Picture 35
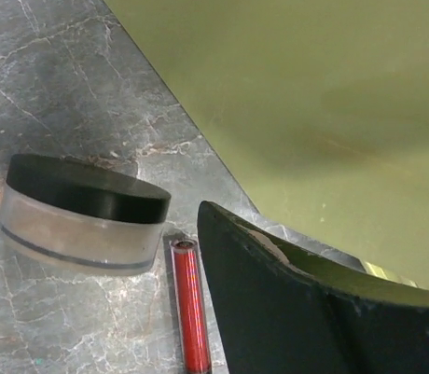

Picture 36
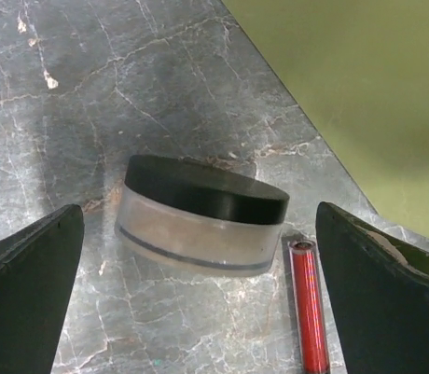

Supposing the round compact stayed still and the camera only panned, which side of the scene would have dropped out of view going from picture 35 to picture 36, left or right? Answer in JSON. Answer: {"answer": "right"}
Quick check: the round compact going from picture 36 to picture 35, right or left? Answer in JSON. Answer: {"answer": "left"}
